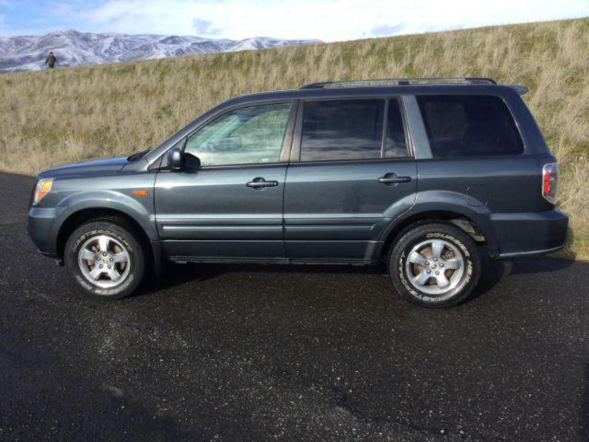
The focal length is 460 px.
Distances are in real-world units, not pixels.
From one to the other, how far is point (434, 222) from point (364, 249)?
62cm

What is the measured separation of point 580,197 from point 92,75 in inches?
997

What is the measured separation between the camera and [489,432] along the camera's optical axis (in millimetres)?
2369

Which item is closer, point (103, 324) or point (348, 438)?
point (348, 438)

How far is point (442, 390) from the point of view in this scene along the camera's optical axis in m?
2.73

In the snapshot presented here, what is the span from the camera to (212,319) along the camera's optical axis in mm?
3713

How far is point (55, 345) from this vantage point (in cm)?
330

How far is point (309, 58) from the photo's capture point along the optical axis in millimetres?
18469

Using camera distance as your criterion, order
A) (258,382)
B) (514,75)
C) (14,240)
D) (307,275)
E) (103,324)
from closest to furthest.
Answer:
(258,382) < (103,324) < (307,275) < (14,240) < (514,75)

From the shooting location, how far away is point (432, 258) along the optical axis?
3857mm

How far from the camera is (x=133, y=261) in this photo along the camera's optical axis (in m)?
4.07

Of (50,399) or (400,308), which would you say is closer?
(50,399)

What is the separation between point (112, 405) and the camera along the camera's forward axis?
8.57ft

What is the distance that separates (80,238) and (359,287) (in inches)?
100

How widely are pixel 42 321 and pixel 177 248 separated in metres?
1.19

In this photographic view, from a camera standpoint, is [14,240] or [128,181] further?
[14,240]

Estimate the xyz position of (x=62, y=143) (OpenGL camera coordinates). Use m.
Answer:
(-8.58, 2.88, -17.14)

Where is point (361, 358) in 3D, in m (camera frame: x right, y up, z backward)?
(0.45, -0.92, -3.10)

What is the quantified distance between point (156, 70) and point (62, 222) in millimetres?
20781

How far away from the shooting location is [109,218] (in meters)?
4.11

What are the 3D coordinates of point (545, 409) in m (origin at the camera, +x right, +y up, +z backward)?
(1.38, -1.03, -2.54)

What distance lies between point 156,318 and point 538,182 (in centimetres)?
323

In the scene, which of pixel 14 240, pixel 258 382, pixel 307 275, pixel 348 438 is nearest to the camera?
pixel 348 438
